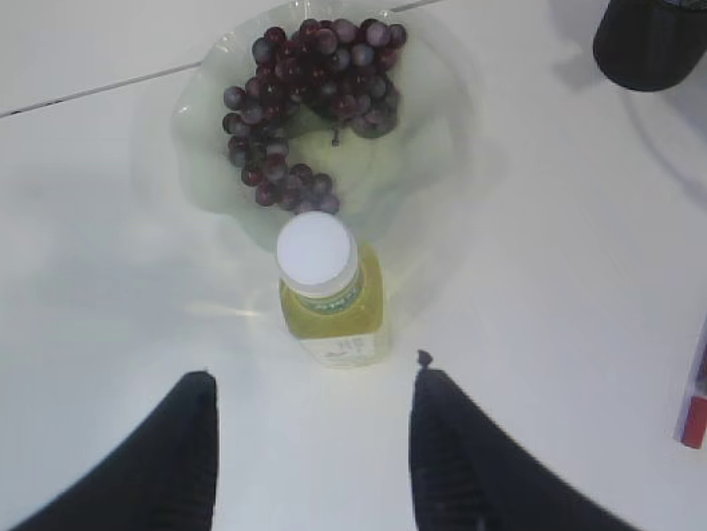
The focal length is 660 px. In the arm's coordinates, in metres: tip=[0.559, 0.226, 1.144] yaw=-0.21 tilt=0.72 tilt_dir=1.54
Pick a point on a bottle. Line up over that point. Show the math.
Bottle: at (330, 297)
Going straight down, the gripper lands at: (382, 464)
Gap right in the picture ≈ -0.018 m
Gap up in the picture ≈ 0.077 m
Picture right, in the arm's axes = (cos(yaw), sin(yaw)) = (cos(-0.21), sin(-0.21)) = (0.978, -0.208)
Picture up, in the arm's axes = (-sin(yaw), cos(yaw)) = (0.208, 0.978)
Move = gap right · picture right + gap up · picture up = -0.018 · (0.978, -0.208) + 0.077 · (0.208, 0.978) = (-0.002, 0.079) m
Goal = tip + move = (0.559, 0.226) + (-0.002, 0.079) = (0.557, 0.305) m
Length of the move = √((-0.002)² + 0.079²) = 0.079 m
Lined up to begin with (within 0.02 m)? 0.079 ≥ 0.02, so no
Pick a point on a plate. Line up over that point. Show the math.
Plate: at (208, 146)
Going straight down, the gripper lands at: (382, 464)
Gap right in the picture ≈ -0.135 m
Gap up in the picture ≈ 0.246 m
Picture right, in the arm's axes = (cos(yaw), sin(yaw)) = (cos(-0.21), sin(-0.21)) = (0.978, -0.208)
Picture up, in the arm's axes = (-sin(yaw), cos(yaw)) = (0.208, 0.978)
Move = gap right · picture right + gap up · picture up = -0.135 · (0.978, -0.208) + 0.246 · (0.208, 0.978) = (-0.081, 0.269) m
Goal = tip + move = (0.559, 0.226) + (-0.081, 0.269) = (0.478, 0.495) m
Length of the move = √((-0.081)² + 0.269²) = 0.281 m
Lined up to begin with (within 0.02 m)? 0.281 ≥ 0.02, so no
